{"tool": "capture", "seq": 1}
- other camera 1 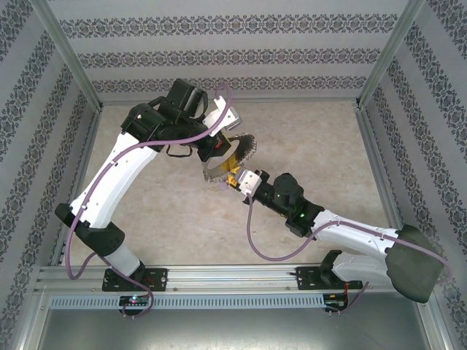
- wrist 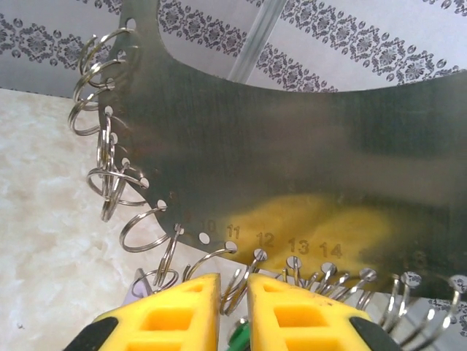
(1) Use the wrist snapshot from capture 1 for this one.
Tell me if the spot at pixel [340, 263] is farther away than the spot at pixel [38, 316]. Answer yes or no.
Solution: no
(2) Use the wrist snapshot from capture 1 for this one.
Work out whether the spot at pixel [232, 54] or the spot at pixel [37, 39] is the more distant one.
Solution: spot at pixel [232, 54]
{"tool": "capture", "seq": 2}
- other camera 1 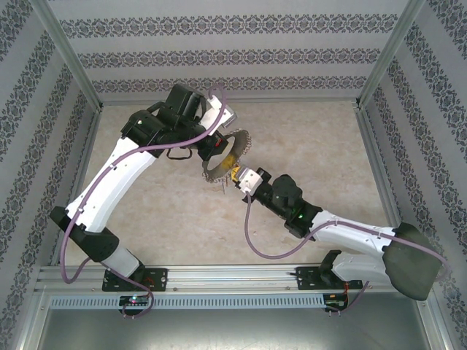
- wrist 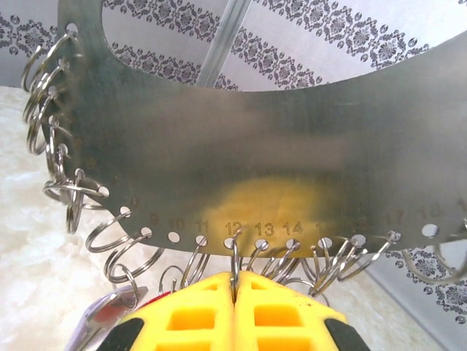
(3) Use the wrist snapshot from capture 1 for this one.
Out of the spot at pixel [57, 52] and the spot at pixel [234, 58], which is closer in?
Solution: spot at pixel [57, 52]
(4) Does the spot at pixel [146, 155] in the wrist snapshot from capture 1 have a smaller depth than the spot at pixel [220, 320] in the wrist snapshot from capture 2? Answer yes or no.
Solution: no
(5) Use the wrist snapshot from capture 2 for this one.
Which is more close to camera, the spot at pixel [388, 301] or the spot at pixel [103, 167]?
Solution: spot at pixel [103, 167]
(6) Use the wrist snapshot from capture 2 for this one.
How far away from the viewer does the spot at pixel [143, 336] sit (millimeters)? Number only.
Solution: 58
